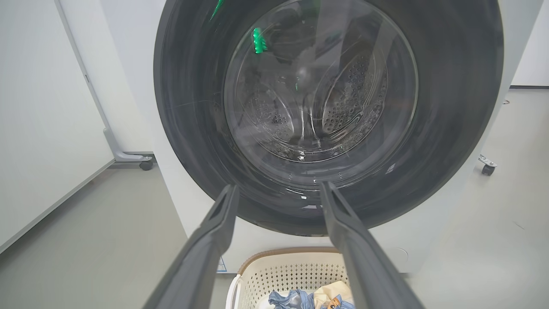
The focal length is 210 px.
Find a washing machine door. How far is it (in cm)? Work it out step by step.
Position in the image: (450, 107)
Edges: (160, 118), (489, 118)
Span in the image = 489 - 160 = 329 px
Physical span ≈ 45.8 cm
Distance from the camera = focal length * physical span / span in the image = 210 * 45.8 / 329 = 29.2 cm
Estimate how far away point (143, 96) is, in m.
0.319
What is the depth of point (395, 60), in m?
0.288
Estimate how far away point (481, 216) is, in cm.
71.2
